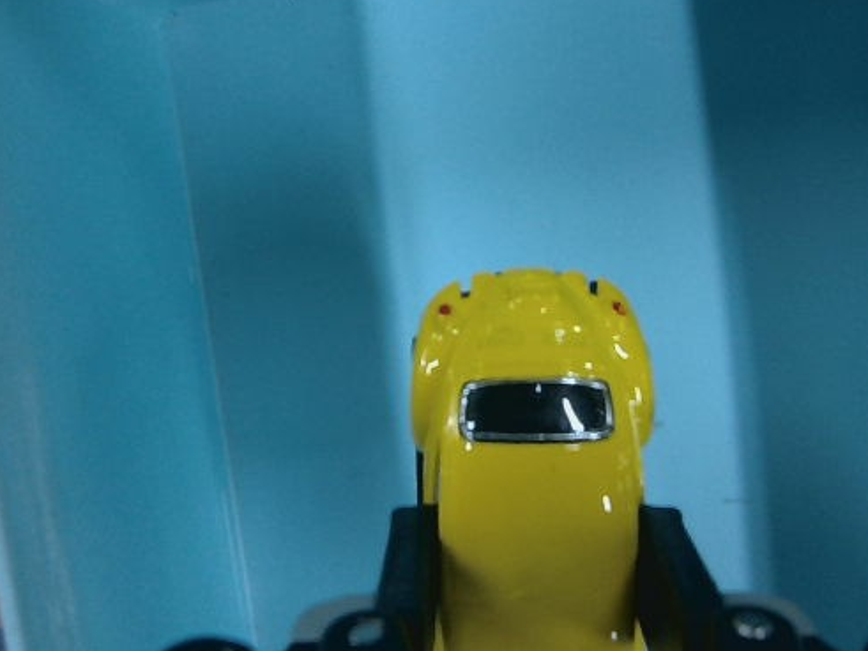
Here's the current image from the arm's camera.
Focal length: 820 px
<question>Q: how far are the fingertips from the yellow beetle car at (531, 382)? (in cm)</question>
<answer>4.0 centimetres</answer>
